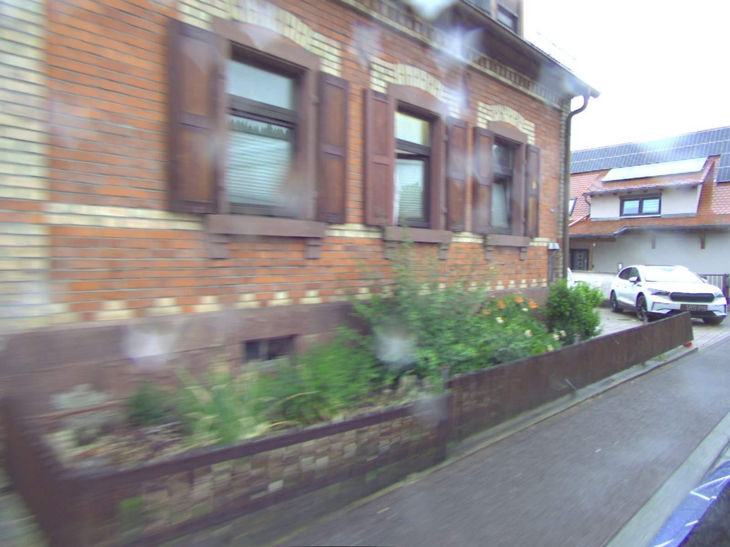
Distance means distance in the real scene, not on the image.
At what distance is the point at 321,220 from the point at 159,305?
6.07ft

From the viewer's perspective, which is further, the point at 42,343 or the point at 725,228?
the point at 725,228

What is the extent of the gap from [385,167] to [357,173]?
1.34 feet

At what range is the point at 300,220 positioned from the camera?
15.0ft

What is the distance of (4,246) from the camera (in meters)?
2.90

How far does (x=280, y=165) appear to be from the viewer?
4.73 m

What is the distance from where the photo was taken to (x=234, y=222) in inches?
160

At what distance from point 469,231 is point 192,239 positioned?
4216mm

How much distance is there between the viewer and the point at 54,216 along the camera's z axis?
316 cm

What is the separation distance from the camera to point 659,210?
2235 cm

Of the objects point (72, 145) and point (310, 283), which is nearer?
point (72, 145)

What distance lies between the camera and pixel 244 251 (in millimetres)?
4226

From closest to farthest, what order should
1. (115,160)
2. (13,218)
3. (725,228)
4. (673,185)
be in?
(13,218) < (115,160) < (725,228) < (673,185)

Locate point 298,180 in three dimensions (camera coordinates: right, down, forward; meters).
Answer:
(-0.71, -0.96, 4.77)

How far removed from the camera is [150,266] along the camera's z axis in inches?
143

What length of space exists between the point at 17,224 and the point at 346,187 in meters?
3.05

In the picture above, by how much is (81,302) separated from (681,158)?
2733cm

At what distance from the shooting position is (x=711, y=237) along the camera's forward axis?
20332 millimetres

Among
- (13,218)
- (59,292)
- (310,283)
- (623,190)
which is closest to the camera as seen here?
(13,218)

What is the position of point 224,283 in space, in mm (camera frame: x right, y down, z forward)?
(-1292, 92, 4102)

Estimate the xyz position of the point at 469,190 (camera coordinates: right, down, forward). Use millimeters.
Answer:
(1548, -1190, 6798)

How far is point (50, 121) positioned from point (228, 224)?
4.88 ft

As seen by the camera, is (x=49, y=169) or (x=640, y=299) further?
(x=640, y=299)
